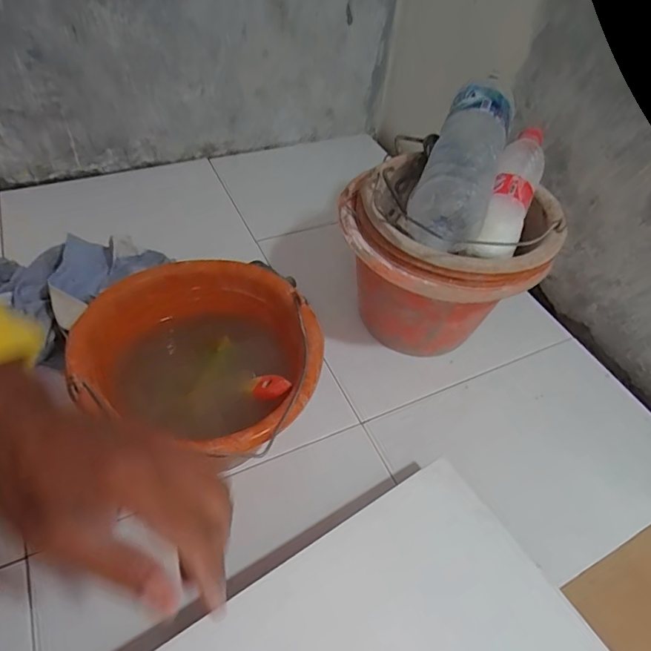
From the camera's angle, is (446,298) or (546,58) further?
(546,58)

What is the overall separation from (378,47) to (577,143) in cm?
51.4

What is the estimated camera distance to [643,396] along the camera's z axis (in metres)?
0.726

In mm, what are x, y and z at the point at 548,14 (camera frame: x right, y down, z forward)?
(329, -459, 692)

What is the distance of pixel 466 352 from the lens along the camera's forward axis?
72.2cm

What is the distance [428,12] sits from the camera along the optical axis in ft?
3.006

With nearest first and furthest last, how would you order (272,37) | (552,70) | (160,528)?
(160,528) → (552,70) → (272,37)

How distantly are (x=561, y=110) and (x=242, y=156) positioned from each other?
0.653 m

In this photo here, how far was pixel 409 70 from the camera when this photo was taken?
3.385 ft

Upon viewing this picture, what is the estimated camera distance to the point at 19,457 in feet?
0.761

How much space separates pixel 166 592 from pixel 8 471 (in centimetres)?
9.8

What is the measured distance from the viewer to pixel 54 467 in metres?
0.231

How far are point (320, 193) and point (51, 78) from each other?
0.628 meters

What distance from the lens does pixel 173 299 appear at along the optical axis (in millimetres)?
569

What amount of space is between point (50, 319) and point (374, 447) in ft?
1.576

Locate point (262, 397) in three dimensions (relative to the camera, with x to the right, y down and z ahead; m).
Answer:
(-0.065, 0.074, 0.487)

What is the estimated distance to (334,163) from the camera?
3.871 feet

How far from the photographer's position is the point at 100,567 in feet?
0.769

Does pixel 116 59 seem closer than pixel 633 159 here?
No

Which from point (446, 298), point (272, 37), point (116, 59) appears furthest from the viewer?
point (272, 37)

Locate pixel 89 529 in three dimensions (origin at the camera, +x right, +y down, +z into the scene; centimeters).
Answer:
(-11.8, 10.2, 23.4)

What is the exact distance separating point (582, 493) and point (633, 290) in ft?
1.030

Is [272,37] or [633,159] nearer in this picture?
[633,159]
